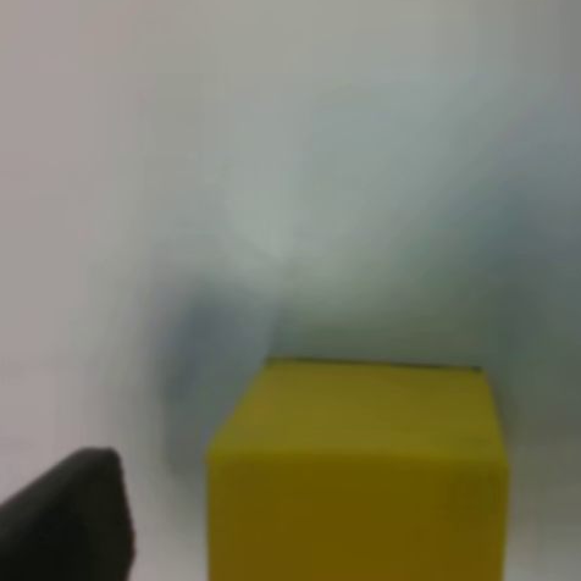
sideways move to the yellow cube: 0.3 in left
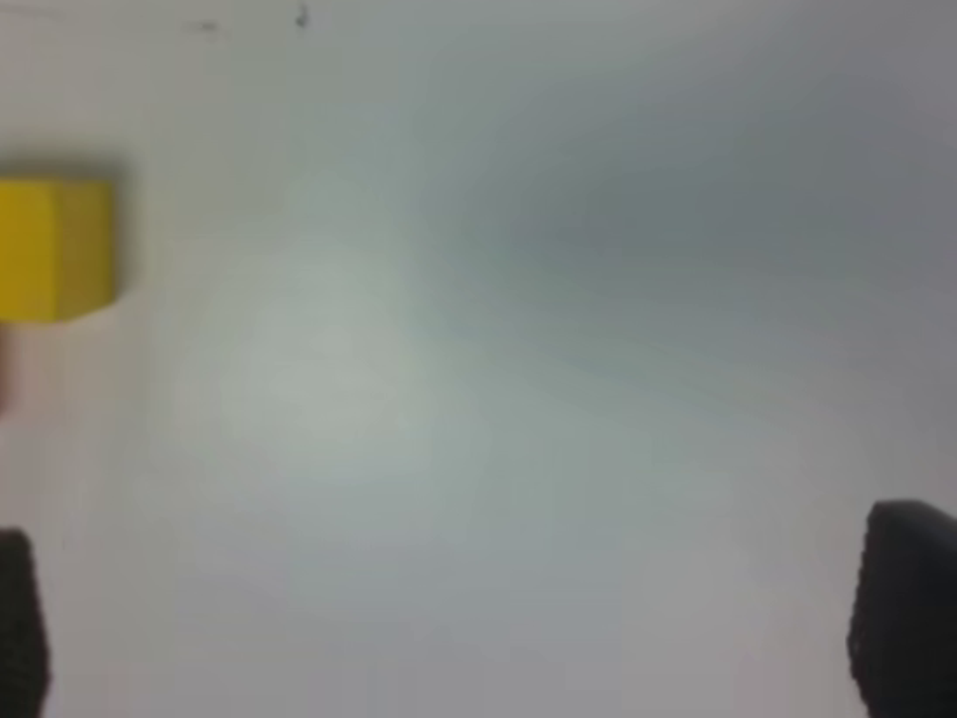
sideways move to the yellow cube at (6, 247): 4.1 in left
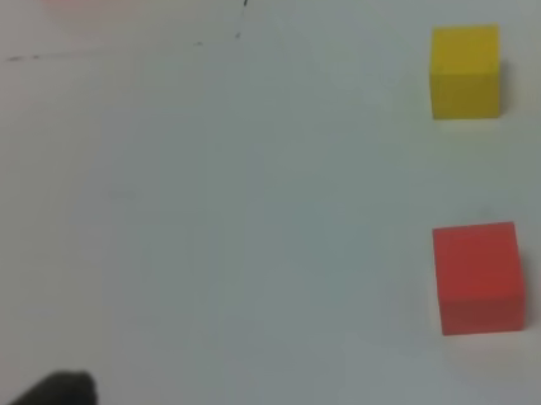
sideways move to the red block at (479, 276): 2.6 in right
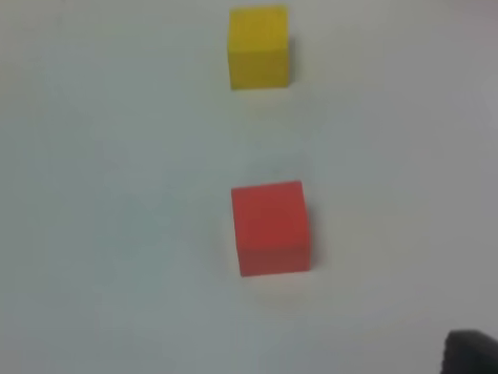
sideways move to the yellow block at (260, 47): 2.8 in right
